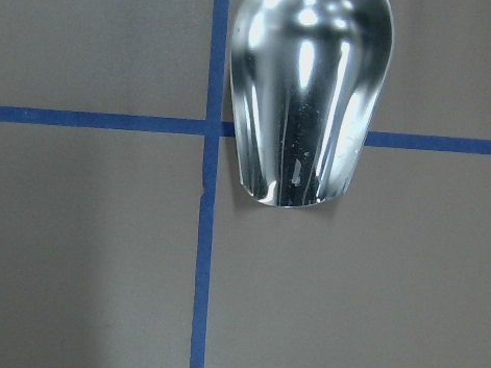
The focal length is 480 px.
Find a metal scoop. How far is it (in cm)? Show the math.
Pixel: (312, 92)
Opposite edges: (231, 96), (377, 96)
Size in the image = 377 - 231 = 146 px
True size: about 9.0 cm
Depth = focal length * true size / size in the image = 480 * 9.0 / 146 = 29.6 cm
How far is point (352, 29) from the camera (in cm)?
28.9
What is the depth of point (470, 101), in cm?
33.1
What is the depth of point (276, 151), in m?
0.306
